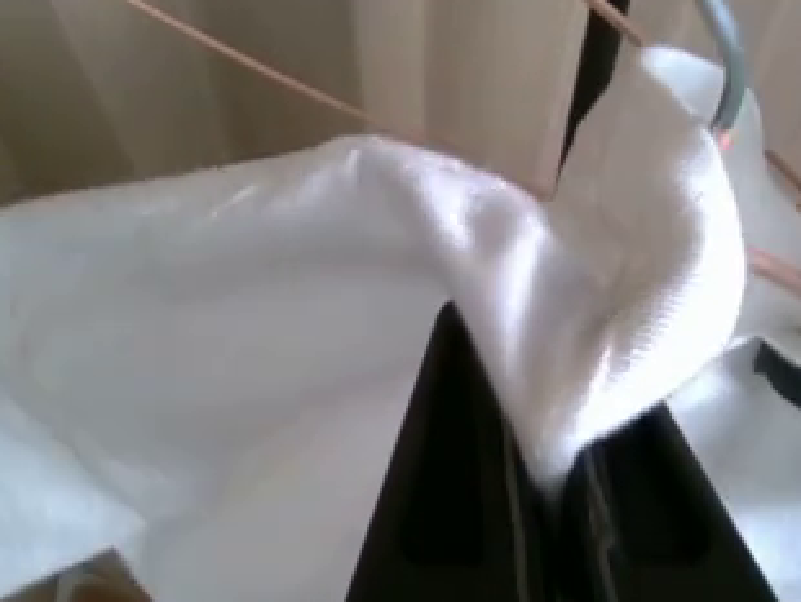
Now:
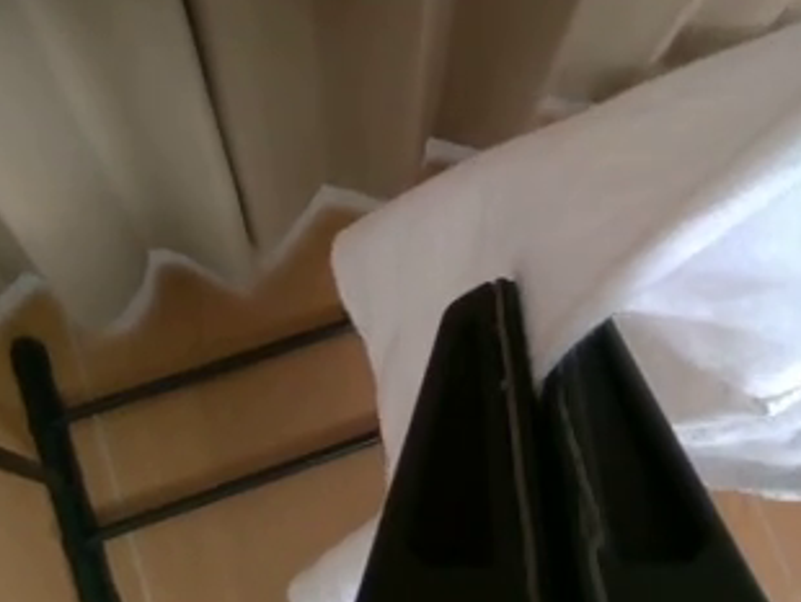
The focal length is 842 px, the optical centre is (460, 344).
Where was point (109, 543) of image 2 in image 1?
out of view
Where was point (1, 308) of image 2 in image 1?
out of view
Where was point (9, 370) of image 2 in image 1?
out of view
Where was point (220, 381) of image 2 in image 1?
out of view
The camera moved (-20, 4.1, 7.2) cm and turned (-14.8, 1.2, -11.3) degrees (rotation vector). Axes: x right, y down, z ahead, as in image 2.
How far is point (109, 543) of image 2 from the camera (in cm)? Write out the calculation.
In image 1: out of view, so can't triangulate
Depth ≈ 111.0 cm
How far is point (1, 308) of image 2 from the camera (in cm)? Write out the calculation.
In image 1: out of view, so can't triangulate
Depth ≈ 112.5 cm
